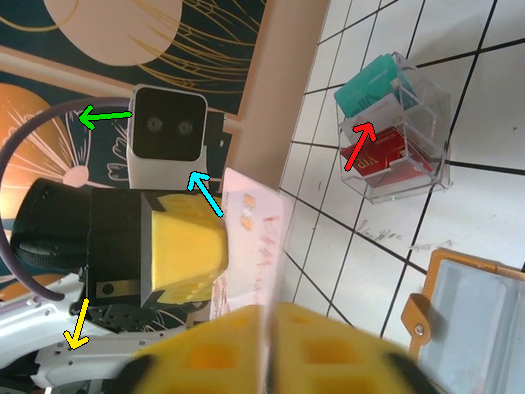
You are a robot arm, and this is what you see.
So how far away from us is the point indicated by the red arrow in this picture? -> 0.334m
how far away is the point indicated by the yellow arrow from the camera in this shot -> 0.423m
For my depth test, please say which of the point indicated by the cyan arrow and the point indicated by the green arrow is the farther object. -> the point indicated by the green arrow
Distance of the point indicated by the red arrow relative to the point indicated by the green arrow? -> 0.550m
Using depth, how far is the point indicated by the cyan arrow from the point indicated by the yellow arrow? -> 0.366m
